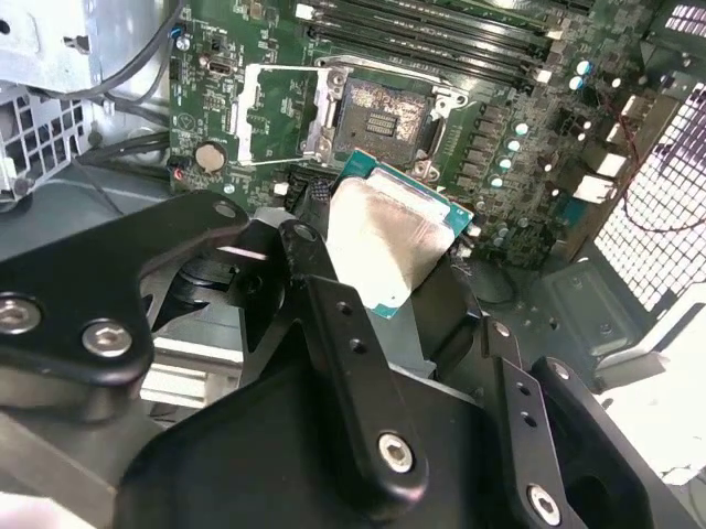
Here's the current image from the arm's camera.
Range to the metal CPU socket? Roughly 296 millimeters.
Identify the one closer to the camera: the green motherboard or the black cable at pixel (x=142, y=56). Should be the black cable.
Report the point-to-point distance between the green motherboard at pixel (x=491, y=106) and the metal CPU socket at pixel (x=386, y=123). Around 70 millimeters.
